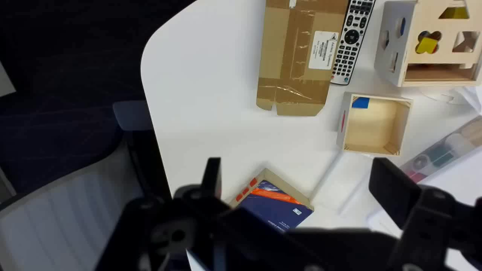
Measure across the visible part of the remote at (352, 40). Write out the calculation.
Real size ≈ 4.4 cm
Edge pixels: (341, 38), (361, 43)
Size in the image = sqrt((361 - 341)^2 + (43 - 38)^2) = 21 px
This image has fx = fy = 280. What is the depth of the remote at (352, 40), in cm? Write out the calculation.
Depth = focal length * real size / size in the image = 280 * 4.4 / 21 = 58.7 cm
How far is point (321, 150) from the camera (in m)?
0.739
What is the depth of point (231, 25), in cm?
62.1
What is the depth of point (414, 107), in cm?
65.9
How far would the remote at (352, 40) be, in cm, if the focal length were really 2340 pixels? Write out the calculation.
Depth = focal length * real size / size in the image = 2340 * 4.4 / 21 = 490.3 cm
